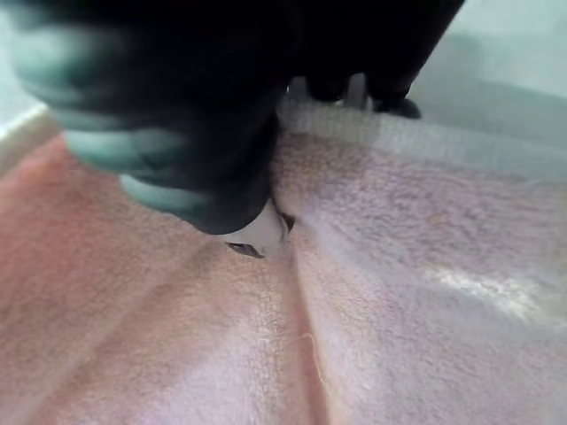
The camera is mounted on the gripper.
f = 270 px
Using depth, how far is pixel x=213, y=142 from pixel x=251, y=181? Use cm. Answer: approximately 2.4 cm
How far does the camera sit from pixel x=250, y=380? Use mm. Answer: approximately 118 mm
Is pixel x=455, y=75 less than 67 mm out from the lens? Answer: no
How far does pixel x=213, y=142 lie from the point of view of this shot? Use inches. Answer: approximately 2.6 in
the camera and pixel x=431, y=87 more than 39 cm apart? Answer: no
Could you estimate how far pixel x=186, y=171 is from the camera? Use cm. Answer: approximately 7.0 cm
